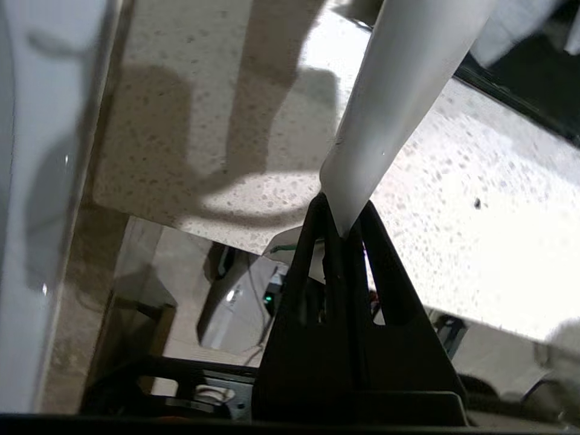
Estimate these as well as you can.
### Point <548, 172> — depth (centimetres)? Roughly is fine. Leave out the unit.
24

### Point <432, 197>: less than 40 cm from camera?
yes

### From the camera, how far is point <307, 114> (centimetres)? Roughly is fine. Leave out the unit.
22

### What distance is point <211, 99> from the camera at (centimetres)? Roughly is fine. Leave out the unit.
21

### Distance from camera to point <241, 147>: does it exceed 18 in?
no

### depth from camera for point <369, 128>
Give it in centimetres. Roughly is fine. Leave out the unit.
10

